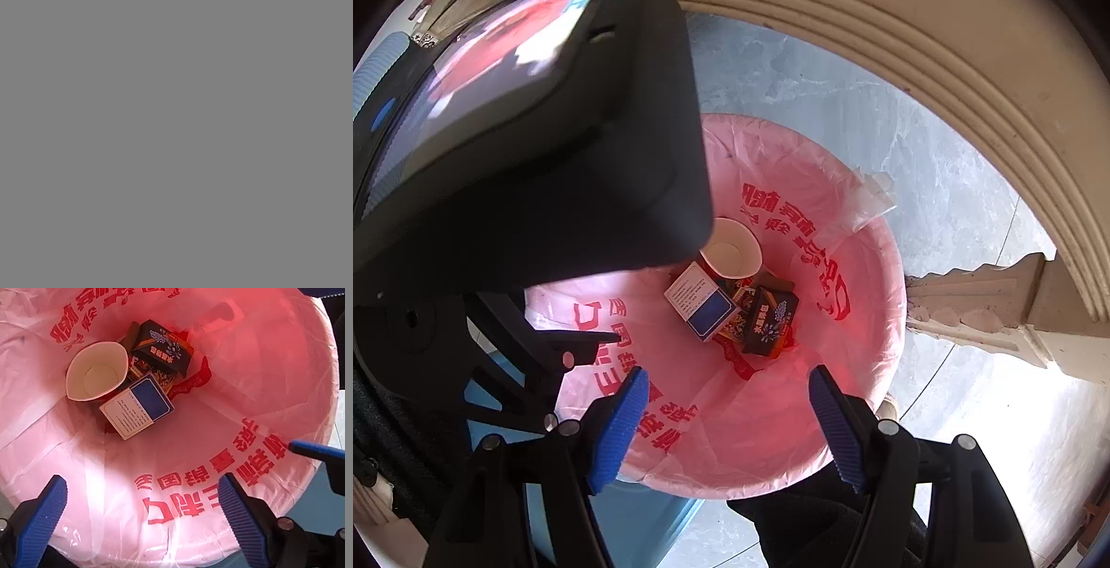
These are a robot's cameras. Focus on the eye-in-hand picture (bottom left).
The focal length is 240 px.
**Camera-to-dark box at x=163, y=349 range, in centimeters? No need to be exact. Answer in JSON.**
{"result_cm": 32}

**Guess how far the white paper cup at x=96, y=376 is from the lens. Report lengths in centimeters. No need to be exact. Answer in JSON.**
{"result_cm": 26}

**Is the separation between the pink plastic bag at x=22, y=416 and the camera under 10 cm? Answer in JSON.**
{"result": false}

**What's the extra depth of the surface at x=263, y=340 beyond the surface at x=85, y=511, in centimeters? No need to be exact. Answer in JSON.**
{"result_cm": 4}

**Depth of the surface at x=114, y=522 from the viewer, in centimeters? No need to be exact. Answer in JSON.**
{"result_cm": 18}

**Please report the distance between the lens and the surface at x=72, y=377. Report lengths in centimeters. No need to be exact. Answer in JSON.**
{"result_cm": 24}

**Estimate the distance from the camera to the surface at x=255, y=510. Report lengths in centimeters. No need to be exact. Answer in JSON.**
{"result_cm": 9}

